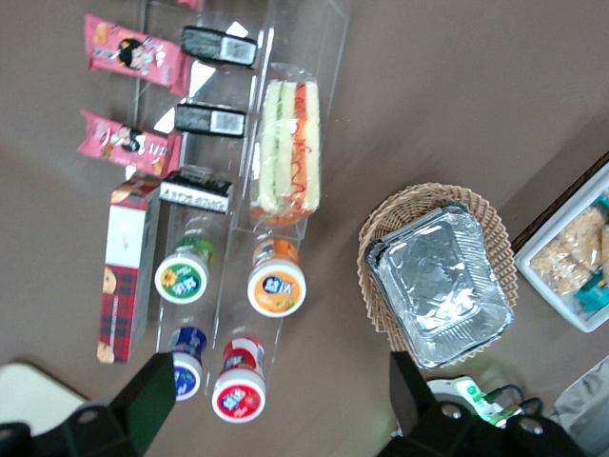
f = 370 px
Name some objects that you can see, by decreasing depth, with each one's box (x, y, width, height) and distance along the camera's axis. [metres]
1. bagged bread: [530, 237, 61, 58]; 0.585 m
2. bagged bread: [557, 207, 48, 64]; 0.570 m
3. round wicker basket: [357, 183, 161, 169]; 0.555 m
4. clear plastic organizer: [129, 0, 222, 394]; 0.485 m
5. pink snack package: [78, 109, 104, 69]; 0.441 m
6. red plaid cookie box: [97, 177, 63, 186]; 0.422 m
7. pink snack package: [85, 14, 106, 82]; 0.410 m
8. black small box: [160, 169, 72, 44]; 0.391 m
9. packaged sandwich: [251, 64, 69, 162]; 0.297 m

